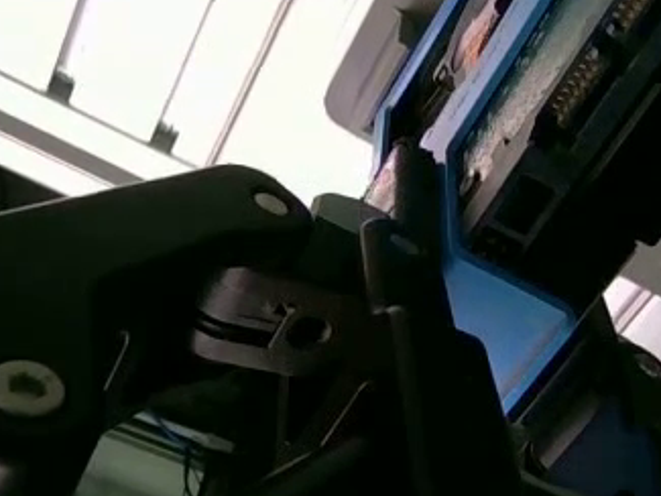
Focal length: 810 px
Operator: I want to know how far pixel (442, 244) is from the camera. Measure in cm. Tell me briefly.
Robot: Relative to the camera, pixel (442, 244) sits at a depth of 13.1 cm.
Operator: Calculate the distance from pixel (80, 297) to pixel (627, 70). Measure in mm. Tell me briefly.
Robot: The distance separating pixel (80, 297) and pixel (627, 70) is roughly 83 mm.
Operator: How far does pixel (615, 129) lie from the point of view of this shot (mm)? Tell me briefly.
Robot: From the viewpoint of this photo, pixel (615, 129) is 120 mm away.
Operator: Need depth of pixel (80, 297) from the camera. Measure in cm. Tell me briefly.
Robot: The depth of pixel (80, 297) is 8.6 cm.
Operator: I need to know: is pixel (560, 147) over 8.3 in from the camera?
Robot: no
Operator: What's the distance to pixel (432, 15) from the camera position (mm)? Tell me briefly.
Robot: Pixel (432, 15) sits 270 mm from the camera.
